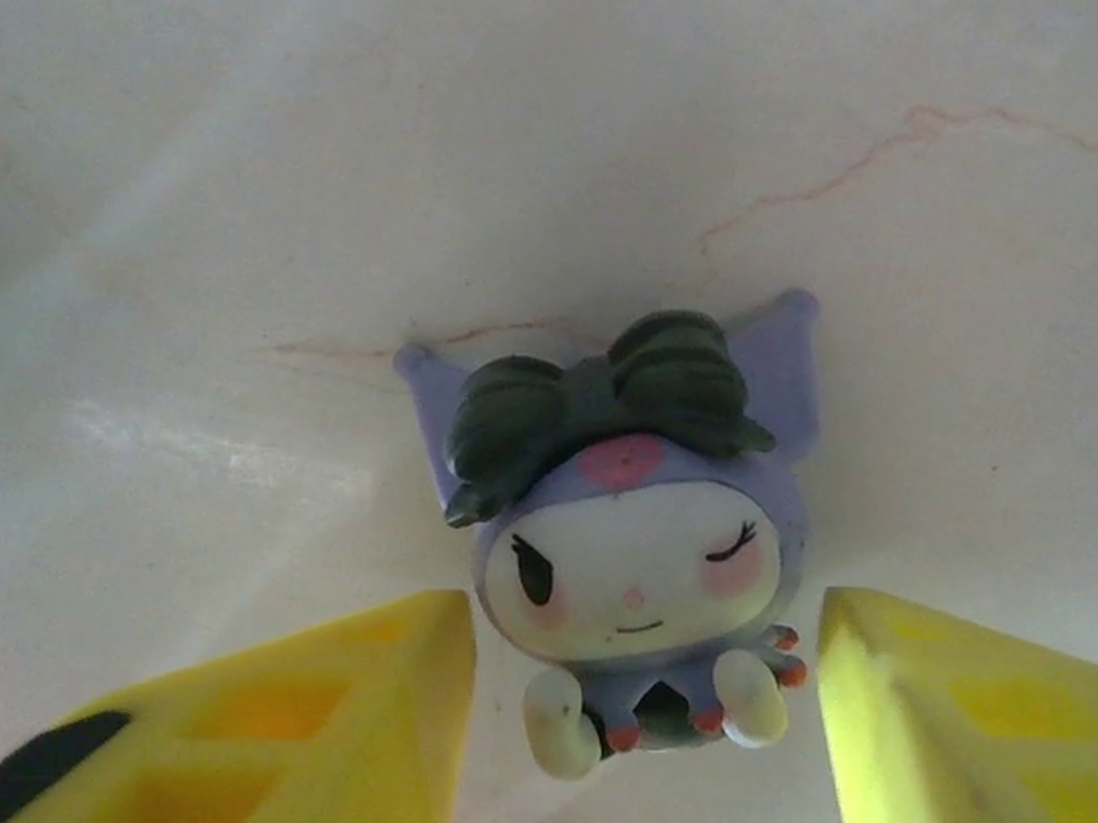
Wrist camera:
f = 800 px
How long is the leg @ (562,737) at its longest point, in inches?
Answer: 0.4 inches.
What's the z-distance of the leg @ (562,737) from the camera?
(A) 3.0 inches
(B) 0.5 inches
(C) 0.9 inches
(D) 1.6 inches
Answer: A
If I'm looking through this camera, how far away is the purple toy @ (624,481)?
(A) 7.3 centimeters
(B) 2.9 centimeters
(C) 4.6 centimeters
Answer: A
